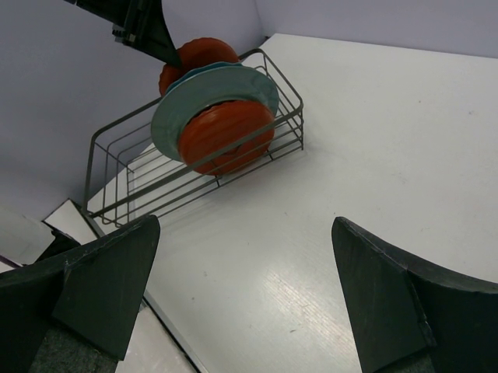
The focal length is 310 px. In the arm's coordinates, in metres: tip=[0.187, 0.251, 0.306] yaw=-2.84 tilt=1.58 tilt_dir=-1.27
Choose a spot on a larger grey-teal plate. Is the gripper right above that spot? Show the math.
Larger grey-teal plate: at (229, 83)
Where the gripper would land: (341, 352)
Gap right in the picture ~ -0.072 m
Gap up in the picture ~ 0.311 m
Picture right, in the arm's axes = (cos(yaw), sin(yaw)) = (cos(-2.84), sin(-2.84)) = (-0.955, -0.297)
Picture up, in the arm's axes = (-sin(yaw), cos(yaw)) = (0.297, -0.955)
Move = gap right * picture right + gap up * picture up = -0.072 * (-0.955, -0.297) + 0.311 * (0.297, -0.955) = (0.161, -0.276) m
Target = tip + move = (0.187, 0.251) + (0.161, -0.276) = (0.348, -0.025) m
Distance to move = sqrt(0.161**2 + (-0.276)**2) = 0.320 m
Lined up (within 0.02 m)? 0.320 >= 0.02, so no
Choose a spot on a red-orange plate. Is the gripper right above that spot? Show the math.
Red-orange plate: at (201, 52)
Where the gripper would land: (341, 352)
Gap right in the picture ~ -0.127 m
Gap up in the picture ~ 0.424 m
Picture right, in the arm's axes = (cos(yaw), sin(yaw)) = (cos(-2.84), sin(-2.84)) = (-0.955, -0.297)
Picture up, in the arm's axes = (-sin(yaw), cos(yaw)) = (0.297, -0.955)
Move = gap right * picture right + gap up * picture up = -0.127 * (-0.955, -0.297) + 0.424 * (0.297, -0.955) = (0.247, -0.367) m
Target = tip + move = (0.187, 0.251) + (0.247, -0.367) = (0.434, -0.116) m
Distance to move = sqrt(0.247**2 + (-0.367)**2) = 0.442 m
Lined up (within 0.02 m)? 0.442 >= 0.02, so no
